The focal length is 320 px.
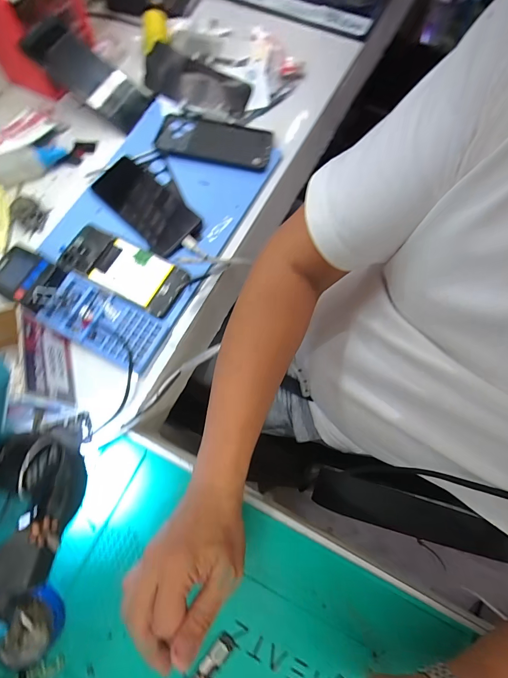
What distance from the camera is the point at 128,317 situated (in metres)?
0.40

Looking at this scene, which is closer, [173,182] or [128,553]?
[128,553]

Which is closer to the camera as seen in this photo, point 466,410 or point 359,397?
point 466,410

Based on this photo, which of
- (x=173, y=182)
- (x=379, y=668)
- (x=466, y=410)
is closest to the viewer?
(x=466, y=410)

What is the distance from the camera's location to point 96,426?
367mm

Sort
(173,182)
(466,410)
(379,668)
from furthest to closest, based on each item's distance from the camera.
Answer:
(173,182) → (379,668) → (466,410)

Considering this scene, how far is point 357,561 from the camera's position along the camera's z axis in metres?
0.32

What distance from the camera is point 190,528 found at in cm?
26.0

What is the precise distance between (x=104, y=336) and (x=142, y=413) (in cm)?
10.8

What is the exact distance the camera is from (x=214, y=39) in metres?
0.57

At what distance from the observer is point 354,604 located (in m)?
0.30

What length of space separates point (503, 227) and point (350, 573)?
330 mm

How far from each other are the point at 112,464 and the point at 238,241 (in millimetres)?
324

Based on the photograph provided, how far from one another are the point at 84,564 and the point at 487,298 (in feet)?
1.41

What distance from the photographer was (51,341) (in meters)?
0.36

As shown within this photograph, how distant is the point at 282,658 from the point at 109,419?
0.30m

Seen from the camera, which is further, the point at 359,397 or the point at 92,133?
the point at 92,133

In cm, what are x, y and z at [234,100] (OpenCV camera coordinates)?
(-3.1, -36.4, 53.2)

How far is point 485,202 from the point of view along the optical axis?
206 millimetres

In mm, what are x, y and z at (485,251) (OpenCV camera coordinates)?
(144, -53, 209)

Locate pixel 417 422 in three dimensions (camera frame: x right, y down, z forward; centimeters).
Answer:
(14.7, 7.6, 28.7)

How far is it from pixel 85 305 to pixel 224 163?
11.09 inches

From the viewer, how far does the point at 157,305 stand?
1.334 ft
